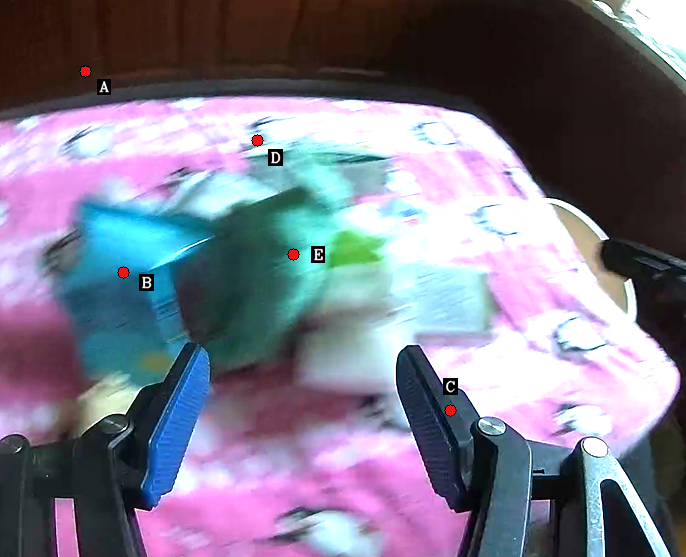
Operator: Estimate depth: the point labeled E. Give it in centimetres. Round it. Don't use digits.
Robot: Nineteen centimetres.
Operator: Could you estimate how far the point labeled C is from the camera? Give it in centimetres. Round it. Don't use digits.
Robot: Nine centimetres.
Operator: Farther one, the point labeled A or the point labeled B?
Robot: The point labeled A.
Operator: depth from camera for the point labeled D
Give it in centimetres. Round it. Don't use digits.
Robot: Thirty-four centimetres.
